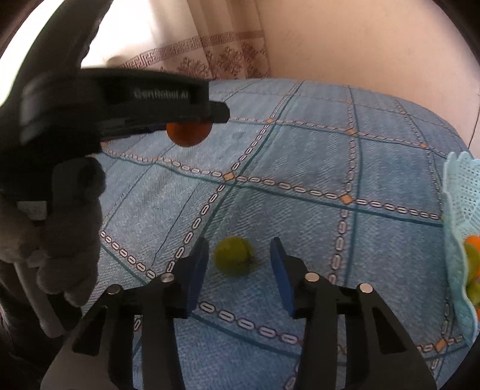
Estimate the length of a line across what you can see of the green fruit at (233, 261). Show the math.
Real size ≈ 2.9 cm
Opposite edges: (233, 236), (233, 277)
Size in pixels = 277 - 236 = 41 px
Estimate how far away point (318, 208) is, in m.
0.156
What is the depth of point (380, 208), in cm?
13.5
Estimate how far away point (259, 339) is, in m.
0.097
